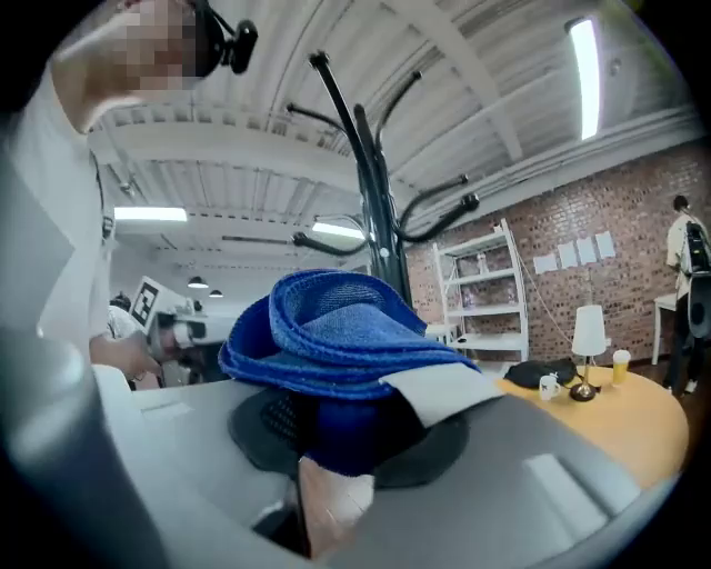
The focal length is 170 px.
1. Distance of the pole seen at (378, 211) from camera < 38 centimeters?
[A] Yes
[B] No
A
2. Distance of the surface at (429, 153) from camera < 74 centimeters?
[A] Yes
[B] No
B
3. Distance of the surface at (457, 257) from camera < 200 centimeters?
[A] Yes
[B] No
B
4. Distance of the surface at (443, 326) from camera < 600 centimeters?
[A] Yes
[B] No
A
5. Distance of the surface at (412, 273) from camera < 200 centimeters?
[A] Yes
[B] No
B
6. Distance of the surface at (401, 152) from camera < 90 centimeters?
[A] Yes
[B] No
B
